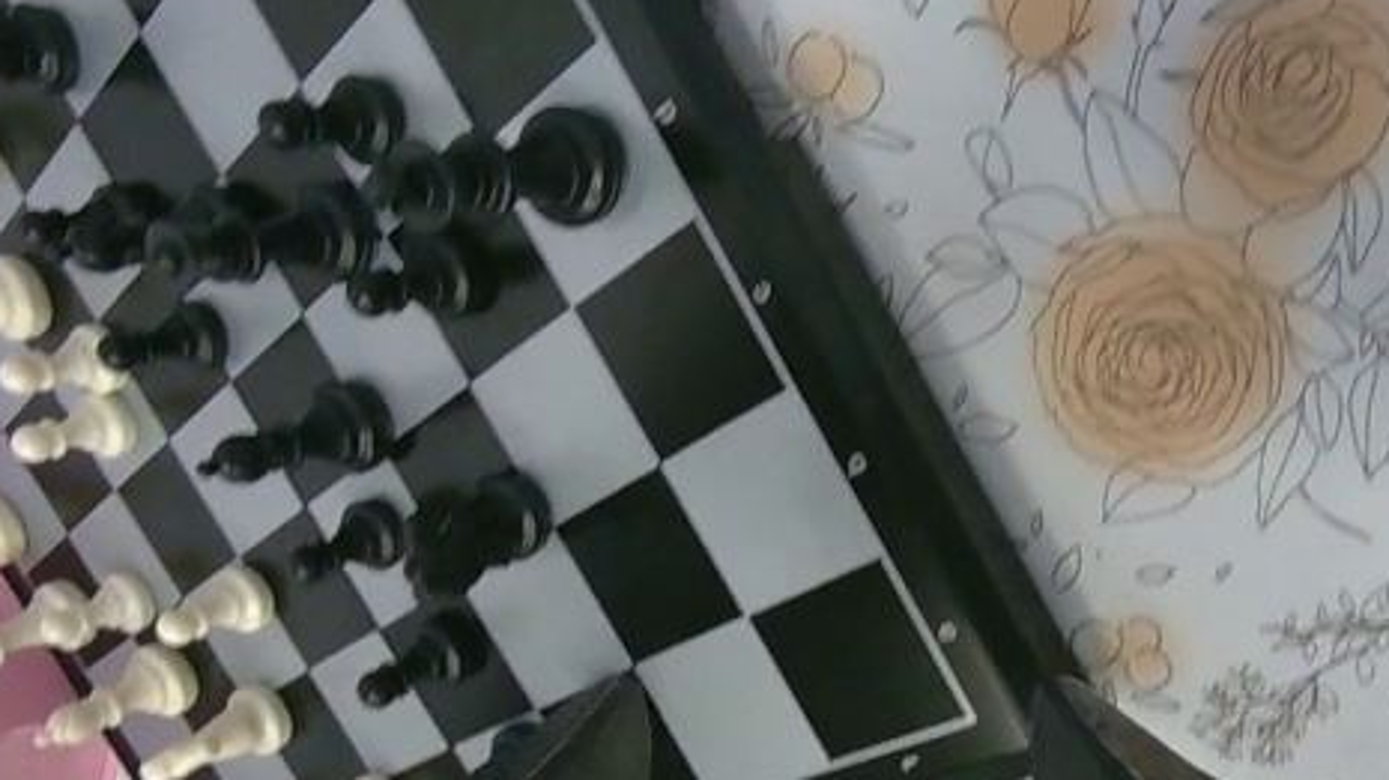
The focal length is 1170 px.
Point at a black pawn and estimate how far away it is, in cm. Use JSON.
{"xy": [452, 644], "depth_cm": 24.8}
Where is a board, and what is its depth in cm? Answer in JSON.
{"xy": [778, 548], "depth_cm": 20.6}
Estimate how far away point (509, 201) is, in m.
0.17
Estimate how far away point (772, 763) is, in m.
0.23
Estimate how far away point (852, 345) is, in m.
0.19
